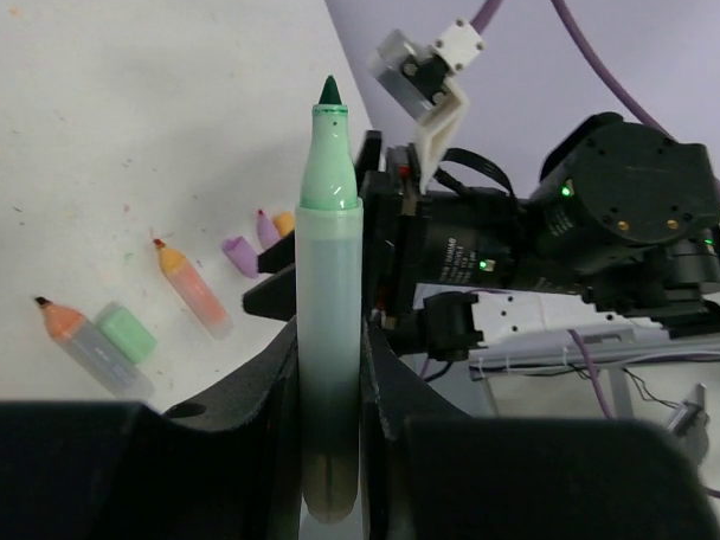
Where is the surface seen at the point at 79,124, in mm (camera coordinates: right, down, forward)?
(-212, -110, 344)

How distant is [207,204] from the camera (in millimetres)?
439

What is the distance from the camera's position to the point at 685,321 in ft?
1.530

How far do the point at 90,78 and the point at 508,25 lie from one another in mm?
594

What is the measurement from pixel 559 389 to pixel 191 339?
903 mm

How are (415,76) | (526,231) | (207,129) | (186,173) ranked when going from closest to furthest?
(415,76) → (526,231) → (186,173) → (207,129)

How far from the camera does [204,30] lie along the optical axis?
0.479 meters

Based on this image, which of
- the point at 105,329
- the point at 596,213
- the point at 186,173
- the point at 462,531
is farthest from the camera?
the point at 186,173

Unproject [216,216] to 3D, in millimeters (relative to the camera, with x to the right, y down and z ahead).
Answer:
(-139, -52, 445)

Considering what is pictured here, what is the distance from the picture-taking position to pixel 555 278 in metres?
0.268

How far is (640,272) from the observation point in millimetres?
263

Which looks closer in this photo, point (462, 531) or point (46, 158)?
point (462, 531)

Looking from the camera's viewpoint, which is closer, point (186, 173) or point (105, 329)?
point (105, 329)

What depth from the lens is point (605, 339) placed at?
0.864 meters

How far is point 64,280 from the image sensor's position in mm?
315

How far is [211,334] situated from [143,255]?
0.302 ft

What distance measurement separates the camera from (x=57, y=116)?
331 mm

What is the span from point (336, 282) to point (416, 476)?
2.53 inches

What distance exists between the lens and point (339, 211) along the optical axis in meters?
0.092

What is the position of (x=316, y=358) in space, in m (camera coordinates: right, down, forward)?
(-0.009, 0.019, 0.100)

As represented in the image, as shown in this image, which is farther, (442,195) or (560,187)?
(442,195)

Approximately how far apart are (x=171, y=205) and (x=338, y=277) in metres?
0.352

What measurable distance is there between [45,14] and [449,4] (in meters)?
0.575
